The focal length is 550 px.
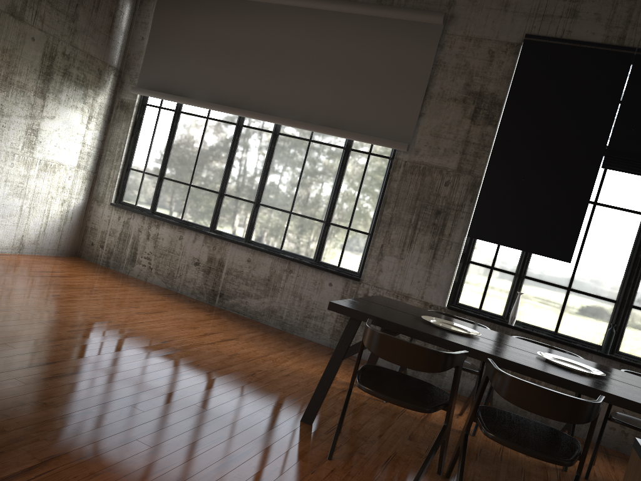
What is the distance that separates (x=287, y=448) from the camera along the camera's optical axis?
12.8 ft

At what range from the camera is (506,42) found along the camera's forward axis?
6.74 m

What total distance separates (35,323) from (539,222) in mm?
5508

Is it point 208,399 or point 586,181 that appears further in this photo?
point 586,181

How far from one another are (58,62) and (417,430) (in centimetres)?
675

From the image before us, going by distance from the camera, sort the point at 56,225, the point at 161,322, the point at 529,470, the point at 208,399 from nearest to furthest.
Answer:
the point at 208,399 → the point at 529,470 → the point at 161,322 → the point at 56,225

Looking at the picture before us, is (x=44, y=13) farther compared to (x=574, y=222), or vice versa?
(x=44, y=13)

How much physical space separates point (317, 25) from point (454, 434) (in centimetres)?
553

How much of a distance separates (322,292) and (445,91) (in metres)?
3.03

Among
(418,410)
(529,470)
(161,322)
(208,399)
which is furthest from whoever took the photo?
(161,322)

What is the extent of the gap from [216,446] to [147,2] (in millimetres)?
7507

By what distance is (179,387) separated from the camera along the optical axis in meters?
4.49

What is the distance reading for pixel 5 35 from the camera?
689 centimetres

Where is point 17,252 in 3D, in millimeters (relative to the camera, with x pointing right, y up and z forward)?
(-4321, 81, 7921)

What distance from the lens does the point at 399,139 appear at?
280 inches

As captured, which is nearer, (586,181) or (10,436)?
(10,436)

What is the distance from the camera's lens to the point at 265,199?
7.94 meters

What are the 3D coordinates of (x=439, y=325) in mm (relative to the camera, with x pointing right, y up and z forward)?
(1006, -573, 4704)

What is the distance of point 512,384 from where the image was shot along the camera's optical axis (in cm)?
344

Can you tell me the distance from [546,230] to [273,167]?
3.72m

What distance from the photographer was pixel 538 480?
4.61 meters

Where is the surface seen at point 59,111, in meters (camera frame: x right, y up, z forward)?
(-3.72, 2.09, 7.90)

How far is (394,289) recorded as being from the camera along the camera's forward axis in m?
7.13
